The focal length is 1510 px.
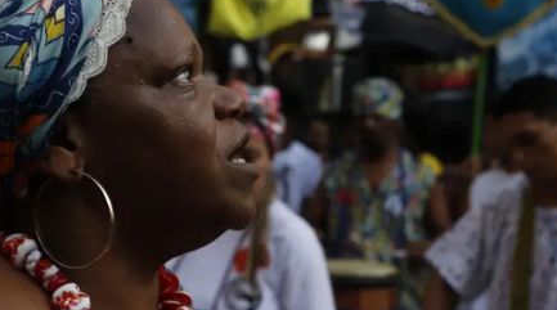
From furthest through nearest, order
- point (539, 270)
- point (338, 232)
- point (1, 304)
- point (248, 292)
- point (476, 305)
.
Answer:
point (338, 232), point (476, 305), point (539, 270), point (248, 292), point (1, 304)

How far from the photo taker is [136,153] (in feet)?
6.23

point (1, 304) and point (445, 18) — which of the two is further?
point (445, 18)

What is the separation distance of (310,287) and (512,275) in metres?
1.31

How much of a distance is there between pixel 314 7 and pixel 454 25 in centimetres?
111

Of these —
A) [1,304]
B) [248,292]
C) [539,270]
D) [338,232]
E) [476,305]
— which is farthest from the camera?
[338,232]

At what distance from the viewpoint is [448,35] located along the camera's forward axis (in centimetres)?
872

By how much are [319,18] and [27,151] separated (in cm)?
649

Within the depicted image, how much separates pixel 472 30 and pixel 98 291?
5.55 meters

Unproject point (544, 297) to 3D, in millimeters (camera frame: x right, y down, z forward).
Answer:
(966, 518, 5474)

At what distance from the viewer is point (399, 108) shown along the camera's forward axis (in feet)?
26.6

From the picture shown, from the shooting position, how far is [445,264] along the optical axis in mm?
5733

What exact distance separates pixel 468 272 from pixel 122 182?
13.1 ft

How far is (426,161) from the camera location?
8831 mm

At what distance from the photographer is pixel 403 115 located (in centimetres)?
893

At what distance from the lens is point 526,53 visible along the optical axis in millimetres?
8010

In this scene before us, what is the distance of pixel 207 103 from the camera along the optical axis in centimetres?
197

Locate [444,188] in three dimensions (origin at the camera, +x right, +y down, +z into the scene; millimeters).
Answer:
(992, 200, 9030)

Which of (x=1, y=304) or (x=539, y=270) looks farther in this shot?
(x=539, y=270)

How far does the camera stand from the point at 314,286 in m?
4.48

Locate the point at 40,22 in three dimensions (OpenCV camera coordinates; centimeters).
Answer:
(-28, -16, 180)

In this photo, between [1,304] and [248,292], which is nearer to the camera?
[1,304]

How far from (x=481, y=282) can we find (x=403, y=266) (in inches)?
66.9
